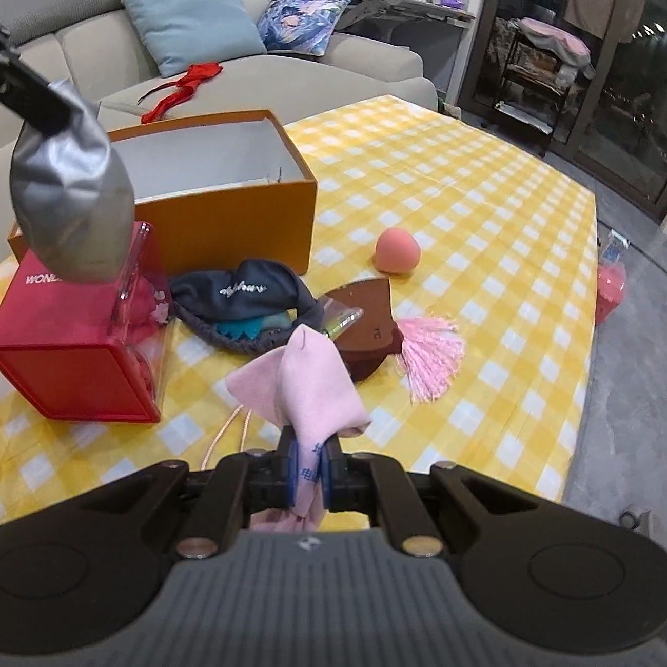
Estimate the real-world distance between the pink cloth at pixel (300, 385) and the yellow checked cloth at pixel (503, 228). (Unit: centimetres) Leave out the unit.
52.4
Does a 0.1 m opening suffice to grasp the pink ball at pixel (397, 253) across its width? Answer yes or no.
yes
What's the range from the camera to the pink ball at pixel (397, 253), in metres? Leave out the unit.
0.405
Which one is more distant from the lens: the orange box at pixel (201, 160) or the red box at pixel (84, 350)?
orange box
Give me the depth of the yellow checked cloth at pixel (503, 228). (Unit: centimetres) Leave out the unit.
52.2
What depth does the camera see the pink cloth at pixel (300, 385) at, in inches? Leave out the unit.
5.5
